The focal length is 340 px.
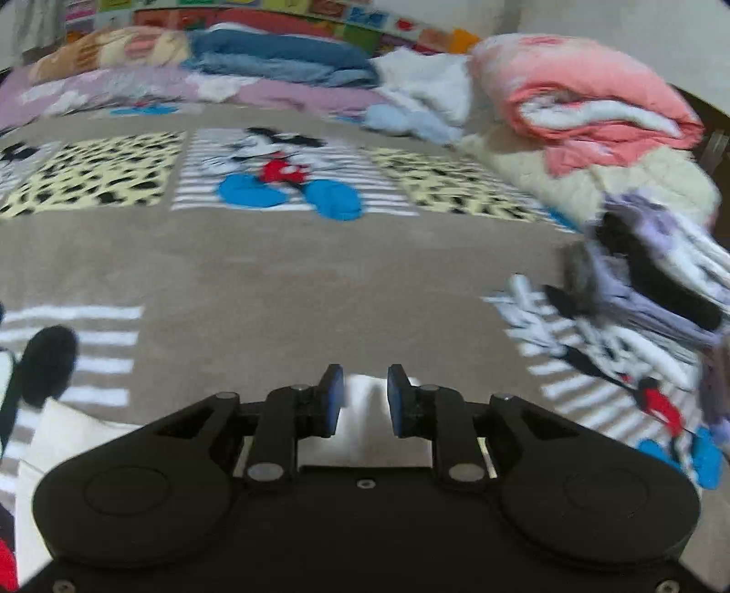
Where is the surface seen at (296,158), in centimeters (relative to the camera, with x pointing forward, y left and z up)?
(48.7, 10.9, 20.8)

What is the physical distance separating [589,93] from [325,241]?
66.5 centimetres

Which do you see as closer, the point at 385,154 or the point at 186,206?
the point at 186,206

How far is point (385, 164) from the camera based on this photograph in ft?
1.811

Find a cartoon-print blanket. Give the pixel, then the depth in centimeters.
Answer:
[319, 283], 27.7 centimeters

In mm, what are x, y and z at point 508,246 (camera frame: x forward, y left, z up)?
(425, -190, 63)

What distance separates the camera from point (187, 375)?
181 mm

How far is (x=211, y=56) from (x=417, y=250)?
80.1cm

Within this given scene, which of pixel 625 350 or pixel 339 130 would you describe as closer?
pixel 625 350

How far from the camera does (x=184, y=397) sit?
0.169 meters

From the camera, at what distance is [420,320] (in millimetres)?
274

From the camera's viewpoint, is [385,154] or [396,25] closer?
[385,154]

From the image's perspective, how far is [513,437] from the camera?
0.225ft

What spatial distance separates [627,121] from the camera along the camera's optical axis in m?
0.518

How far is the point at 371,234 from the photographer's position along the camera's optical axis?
359 mm

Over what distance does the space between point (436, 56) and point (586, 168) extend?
0.817 meters

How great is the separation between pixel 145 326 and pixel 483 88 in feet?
2.925

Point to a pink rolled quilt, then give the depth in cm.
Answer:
[583,91], 51.6 cm

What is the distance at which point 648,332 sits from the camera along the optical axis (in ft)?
1.031
